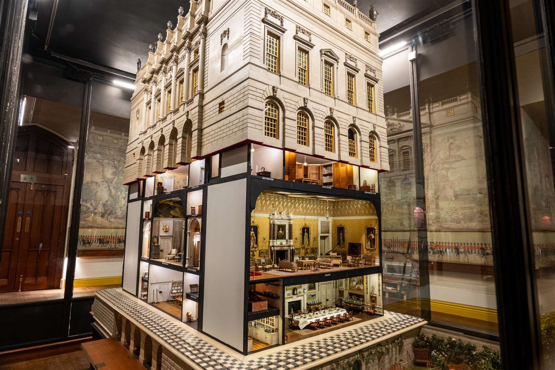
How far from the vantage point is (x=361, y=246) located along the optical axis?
12305mm

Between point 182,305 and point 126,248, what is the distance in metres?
6.99

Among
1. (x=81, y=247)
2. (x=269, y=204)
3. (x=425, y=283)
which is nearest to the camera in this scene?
(x=425, y=283)

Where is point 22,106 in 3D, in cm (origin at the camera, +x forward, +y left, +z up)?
(360, 296, 92)

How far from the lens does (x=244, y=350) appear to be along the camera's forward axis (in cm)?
752

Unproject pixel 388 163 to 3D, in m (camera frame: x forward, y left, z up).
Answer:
(11.86, -4.26, 0.82)

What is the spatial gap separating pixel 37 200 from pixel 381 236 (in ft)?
33.8

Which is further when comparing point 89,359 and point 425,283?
point 89,359

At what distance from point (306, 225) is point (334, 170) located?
2801 mm

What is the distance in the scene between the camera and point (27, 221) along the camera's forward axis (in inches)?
286

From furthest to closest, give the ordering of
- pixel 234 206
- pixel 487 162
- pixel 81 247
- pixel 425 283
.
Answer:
1. pixel 81 247
2. pixel 234 206
3. pixel 425 283
4. pixel 487 162

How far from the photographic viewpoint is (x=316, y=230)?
521 inches

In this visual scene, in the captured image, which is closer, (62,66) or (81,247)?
(62,66)

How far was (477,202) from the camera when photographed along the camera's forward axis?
6.98 feet

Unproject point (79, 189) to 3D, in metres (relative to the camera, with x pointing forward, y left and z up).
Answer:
(15.12, 9.67, -0.23)

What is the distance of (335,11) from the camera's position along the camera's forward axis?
1094 centimetres

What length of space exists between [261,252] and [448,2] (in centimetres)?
987

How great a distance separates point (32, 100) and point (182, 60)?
8.51 metres

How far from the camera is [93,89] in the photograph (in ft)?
51.8

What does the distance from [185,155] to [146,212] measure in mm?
4568

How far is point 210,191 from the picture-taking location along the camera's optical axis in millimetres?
9586

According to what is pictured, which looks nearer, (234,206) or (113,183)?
(234,206)

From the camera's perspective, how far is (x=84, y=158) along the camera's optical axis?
15445 mm
